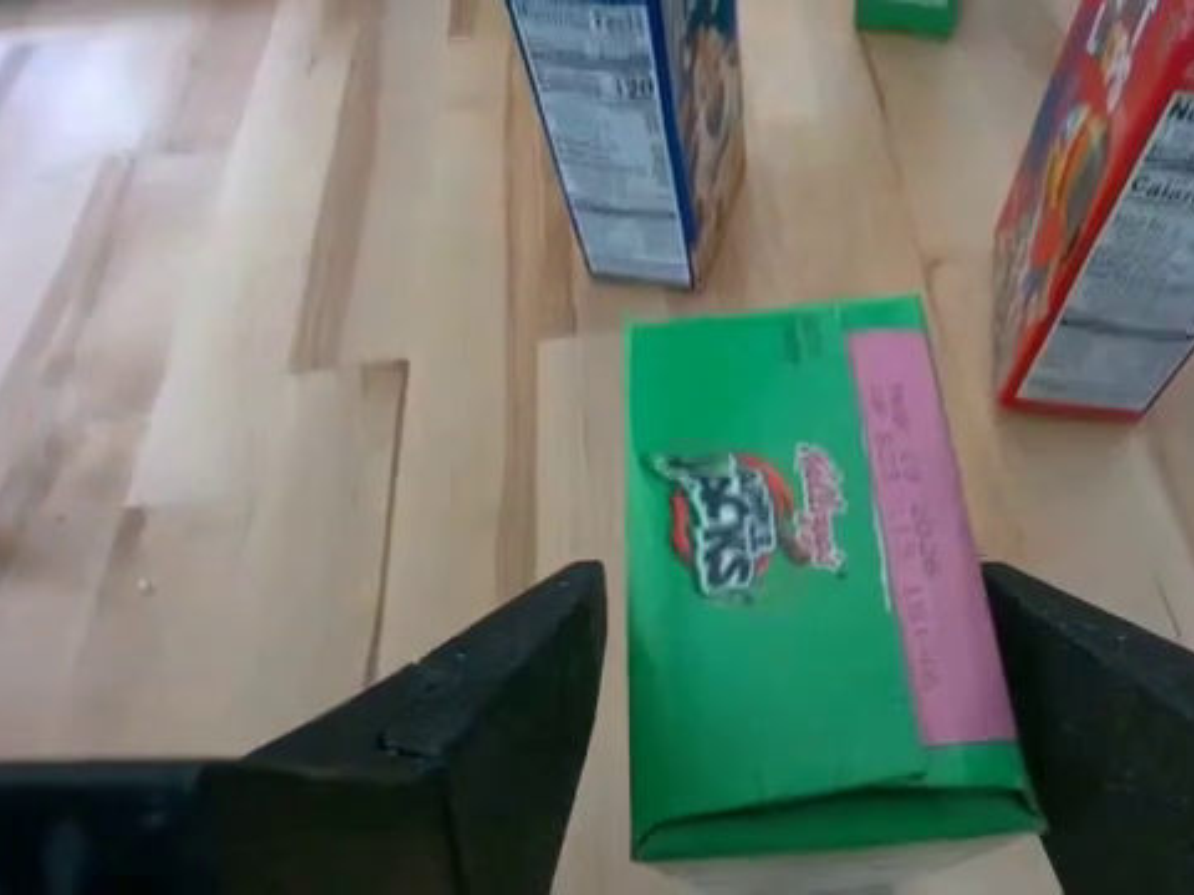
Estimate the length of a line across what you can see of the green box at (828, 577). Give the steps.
Real span ≈ 4.0 cm
Opposite edges: (630, 591), (976, 568)
Span in the image = √((976 − 630)² + (591 − 568)²) = 347 px
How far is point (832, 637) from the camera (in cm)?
8.8
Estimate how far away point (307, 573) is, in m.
0.233
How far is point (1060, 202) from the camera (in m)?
0.203
